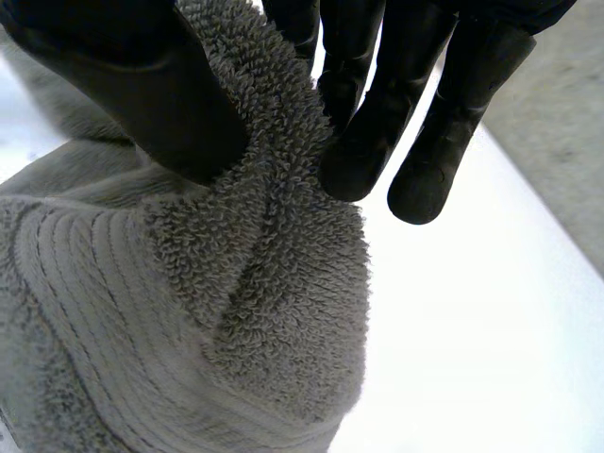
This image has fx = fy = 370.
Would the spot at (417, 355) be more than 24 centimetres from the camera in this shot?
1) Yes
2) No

1)

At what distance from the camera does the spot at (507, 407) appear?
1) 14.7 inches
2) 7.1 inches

1)

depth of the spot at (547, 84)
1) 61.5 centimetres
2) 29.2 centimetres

1)

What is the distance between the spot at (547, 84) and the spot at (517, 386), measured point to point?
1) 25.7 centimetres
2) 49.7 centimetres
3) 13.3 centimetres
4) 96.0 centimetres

2)

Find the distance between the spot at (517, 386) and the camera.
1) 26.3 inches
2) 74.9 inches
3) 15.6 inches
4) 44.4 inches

3)

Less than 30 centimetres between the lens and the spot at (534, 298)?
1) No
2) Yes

1)

